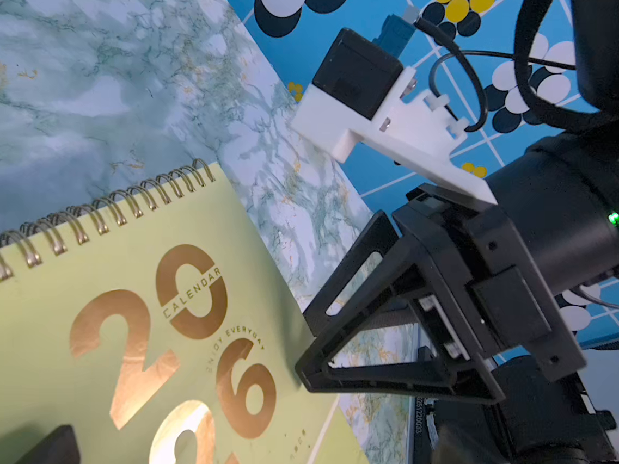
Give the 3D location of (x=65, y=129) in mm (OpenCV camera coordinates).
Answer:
(-155, -62, 211)

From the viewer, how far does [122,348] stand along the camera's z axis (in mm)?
114

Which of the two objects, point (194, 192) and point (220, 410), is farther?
point (194, 192)

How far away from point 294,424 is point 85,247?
12.7cm

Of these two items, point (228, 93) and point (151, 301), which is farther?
point (228, 93)

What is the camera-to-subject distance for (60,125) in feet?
0.685

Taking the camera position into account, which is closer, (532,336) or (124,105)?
(532,336)

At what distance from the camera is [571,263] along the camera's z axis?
162mm

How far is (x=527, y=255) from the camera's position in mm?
140

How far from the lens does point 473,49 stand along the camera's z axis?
1.845 feet

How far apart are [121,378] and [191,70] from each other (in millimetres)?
325

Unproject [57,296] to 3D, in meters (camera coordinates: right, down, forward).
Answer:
(-0.077, 0.018, 0.100)

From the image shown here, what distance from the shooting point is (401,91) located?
0.512 feet

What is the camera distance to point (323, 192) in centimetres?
49.2

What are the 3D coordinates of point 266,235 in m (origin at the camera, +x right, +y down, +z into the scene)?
(-0.042, 0.003, 0.344)

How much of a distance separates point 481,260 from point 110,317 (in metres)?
0.136

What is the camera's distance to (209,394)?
14.1 cm

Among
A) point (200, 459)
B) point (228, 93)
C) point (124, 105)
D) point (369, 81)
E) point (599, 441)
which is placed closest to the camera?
point (200, 459)

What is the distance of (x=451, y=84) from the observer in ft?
1.920

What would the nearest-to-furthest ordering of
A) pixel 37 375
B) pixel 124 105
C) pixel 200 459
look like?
pixel 37 375 < pixel 200 459 < pixel 124 105

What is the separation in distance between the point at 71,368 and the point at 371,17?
23.80 inches

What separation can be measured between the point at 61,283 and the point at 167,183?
0.067 m

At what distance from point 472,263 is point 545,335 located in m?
0.033
